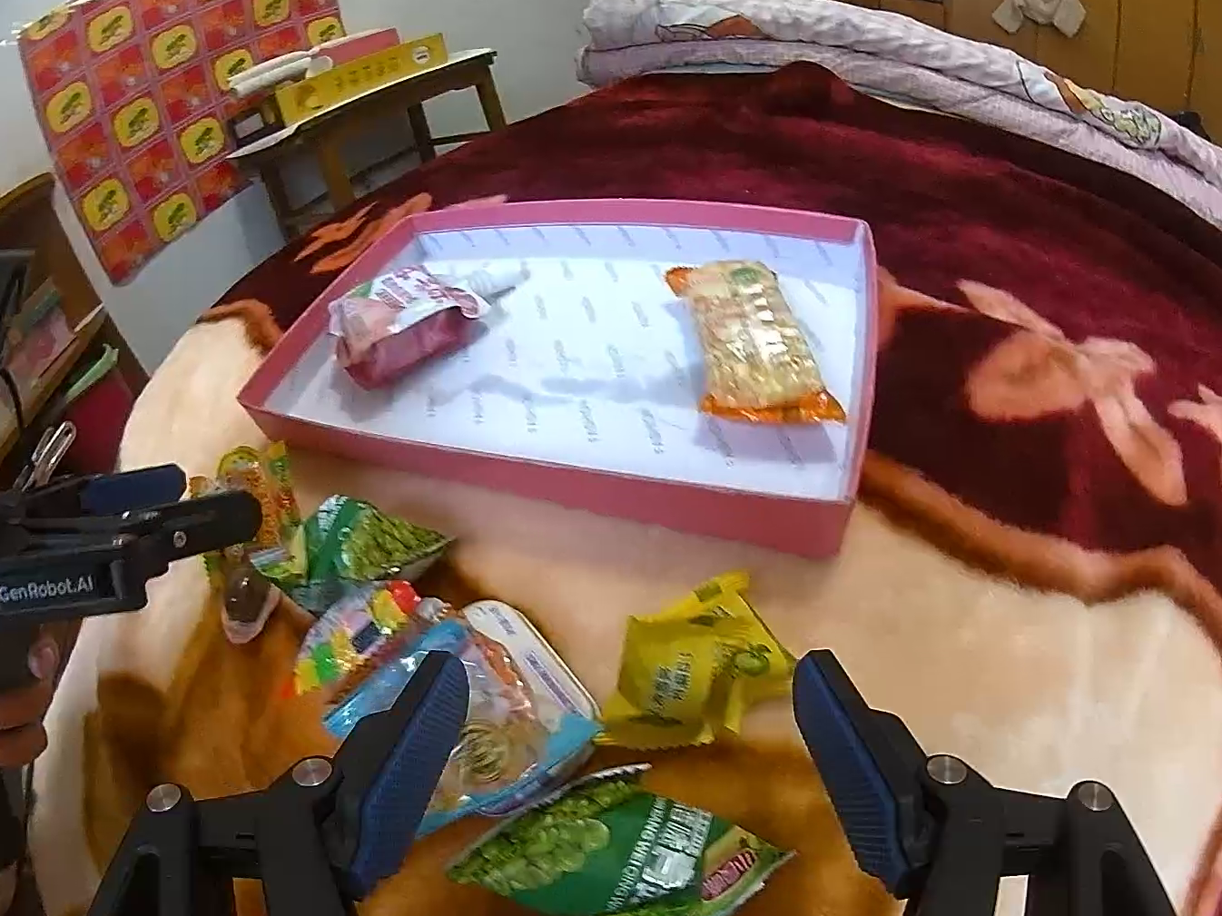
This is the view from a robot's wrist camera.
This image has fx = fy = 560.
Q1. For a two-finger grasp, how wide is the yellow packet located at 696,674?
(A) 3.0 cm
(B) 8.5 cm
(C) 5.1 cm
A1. C

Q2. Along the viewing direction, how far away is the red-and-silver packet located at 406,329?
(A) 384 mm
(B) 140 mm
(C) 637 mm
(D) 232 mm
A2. D

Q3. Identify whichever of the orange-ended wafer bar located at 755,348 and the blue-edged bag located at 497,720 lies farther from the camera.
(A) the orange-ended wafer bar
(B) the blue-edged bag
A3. A

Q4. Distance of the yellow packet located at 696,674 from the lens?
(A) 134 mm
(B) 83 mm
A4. A

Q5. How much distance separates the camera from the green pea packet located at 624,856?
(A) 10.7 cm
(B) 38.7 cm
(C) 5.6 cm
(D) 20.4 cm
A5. A

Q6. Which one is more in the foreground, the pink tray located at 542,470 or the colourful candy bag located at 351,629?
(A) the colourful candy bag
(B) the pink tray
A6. A

